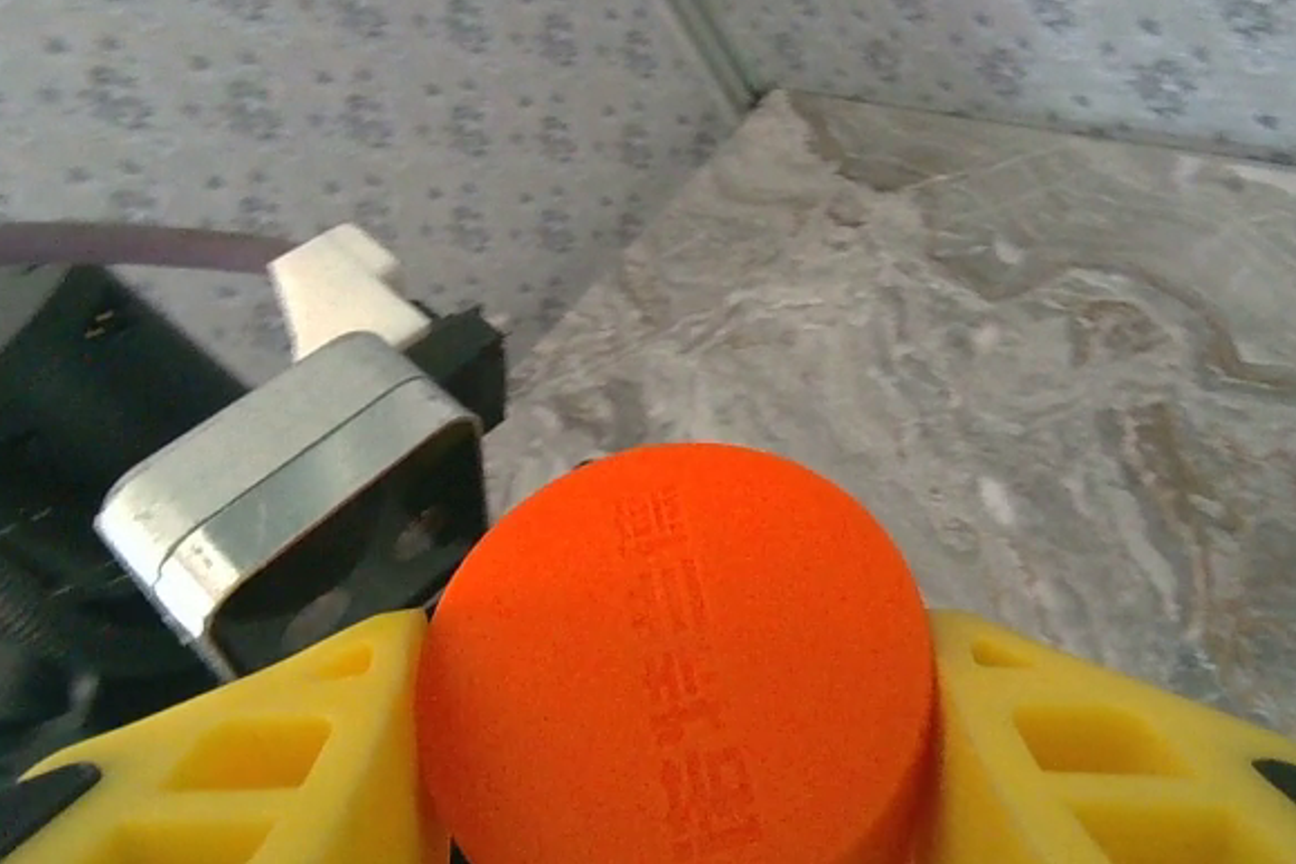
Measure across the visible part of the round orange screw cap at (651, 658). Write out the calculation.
Real size: about 4.7 cm
Edge pixels: (421, 658), (932, 658)
Size in the image = 932 - 421 = 511 px
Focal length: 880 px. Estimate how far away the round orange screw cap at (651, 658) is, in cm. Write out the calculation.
Depth = focal length * real size / size in the image = 880 * 4.7 / 511 = 8.1 cm
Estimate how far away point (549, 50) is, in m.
0.78
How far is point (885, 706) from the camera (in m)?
0.08
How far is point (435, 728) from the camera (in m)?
0.08
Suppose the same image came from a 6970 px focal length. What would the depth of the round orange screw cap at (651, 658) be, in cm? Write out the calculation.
Depth = focal length * real size / size in the image = 6970 * 4.7 / 511 = 64.1 cm
